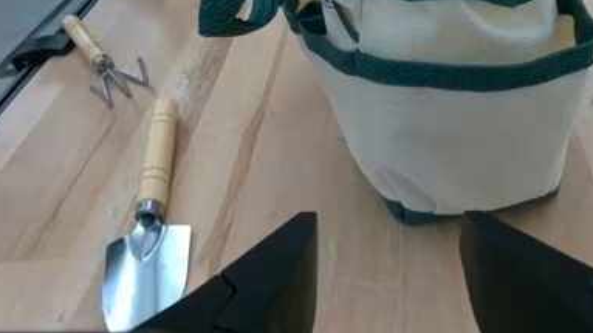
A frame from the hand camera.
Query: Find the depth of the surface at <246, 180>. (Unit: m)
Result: 0.298
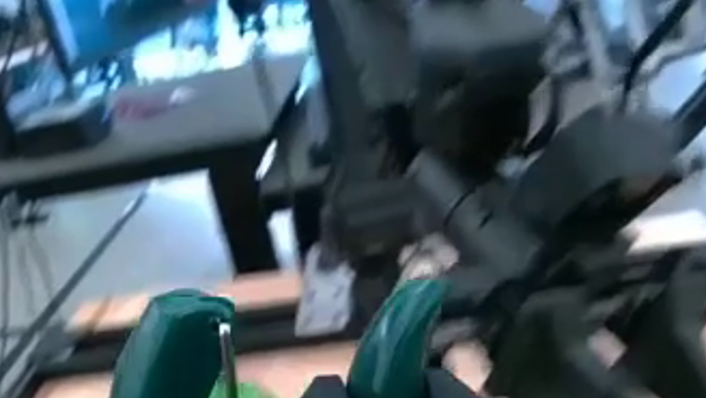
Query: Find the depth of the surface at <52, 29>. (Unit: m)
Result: 0.868
